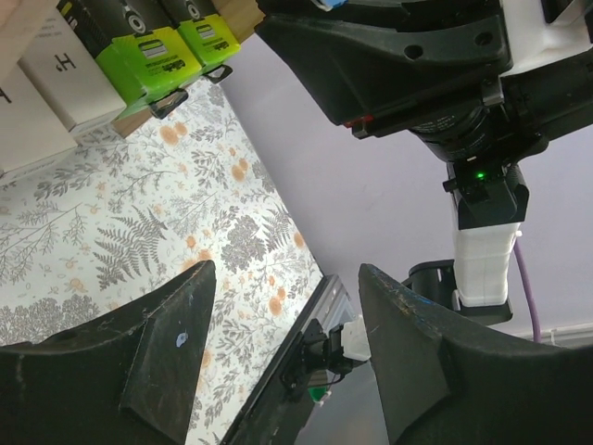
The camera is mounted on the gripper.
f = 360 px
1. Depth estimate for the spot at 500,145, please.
28.7 centimeters, roughly.
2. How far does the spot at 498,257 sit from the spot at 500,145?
It comes to 15.4 centimeters.
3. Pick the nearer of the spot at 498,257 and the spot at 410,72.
I'd say the spot at 410,72.
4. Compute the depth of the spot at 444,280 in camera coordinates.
Its depth is about 51.7 centimeters.
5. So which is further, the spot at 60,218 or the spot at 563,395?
It's the spot at 60,218.
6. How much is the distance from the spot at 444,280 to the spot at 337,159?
Somewhere around 45.3 centimeters.
